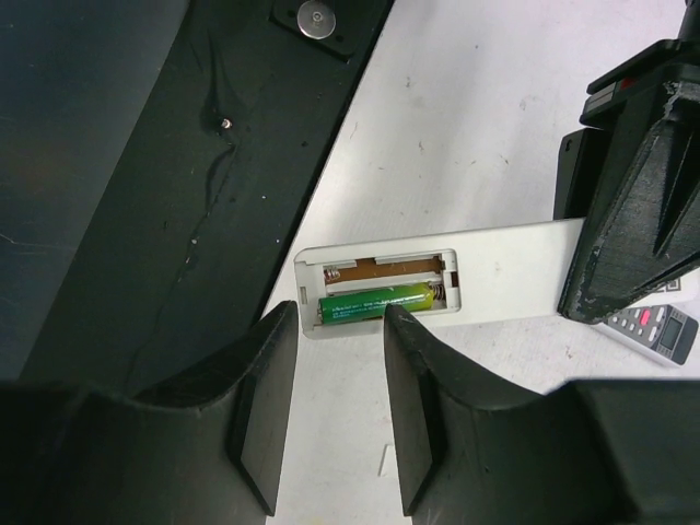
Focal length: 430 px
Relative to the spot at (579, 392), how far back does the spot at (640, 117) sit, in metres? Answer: 0.104
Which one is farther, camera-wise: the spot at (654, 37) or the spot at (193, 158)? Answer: spot at (654, 37)
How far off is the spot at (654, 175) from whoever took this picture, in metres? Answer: 0.142
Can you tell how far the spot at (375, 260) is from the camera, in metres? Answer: 0.163
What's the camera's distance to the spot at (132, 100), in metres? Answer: 0.307
